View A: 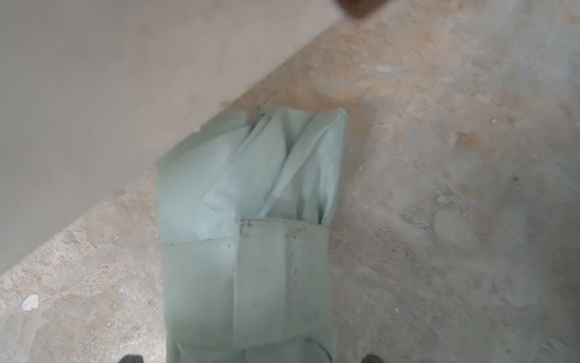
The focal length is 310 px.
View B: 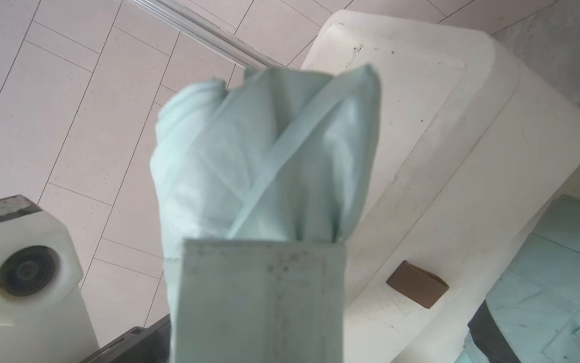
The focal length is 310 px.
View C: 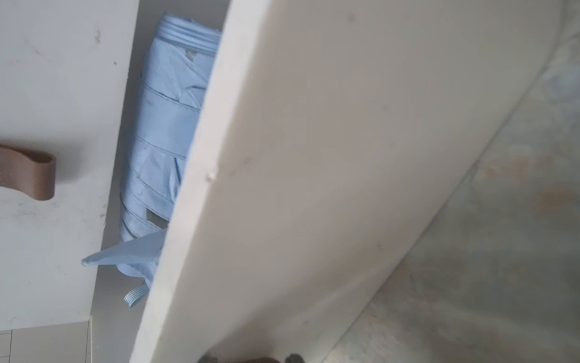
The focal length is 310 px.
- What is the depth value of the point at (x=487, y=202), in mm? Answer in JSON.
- {"result_mm": 91}
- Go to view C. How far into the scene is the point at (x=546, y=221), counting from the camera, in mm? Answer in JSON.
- {"result_mm": 81}
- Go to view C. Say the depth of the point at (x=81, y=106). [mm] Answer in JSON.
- {"result_mm": 136}
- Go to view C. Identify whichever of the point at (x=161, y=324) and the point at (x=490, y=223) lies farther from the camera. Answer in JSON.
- {"result": "point at (x=490, y=223)"}
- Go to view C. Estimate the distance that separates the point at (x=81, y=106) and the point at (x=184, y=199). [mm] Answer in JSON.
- {"result_mm": 117}
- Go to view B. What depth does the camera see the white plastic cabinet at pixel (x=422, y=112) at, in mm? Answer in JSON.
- {"result_mm": 214}
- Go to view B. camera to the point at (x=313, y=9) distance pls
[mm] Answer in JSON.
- {"result_mm": 549}
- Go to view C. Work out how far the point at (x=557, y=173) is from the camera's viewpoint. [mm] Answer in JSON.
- {"result_mm": 80}
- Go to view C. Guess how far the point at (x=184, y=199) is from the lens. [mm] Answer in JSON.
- {"result_mm": 58}
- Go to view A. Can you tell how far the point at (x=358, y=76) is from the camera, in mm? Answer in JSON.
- {"result_mm": 140}
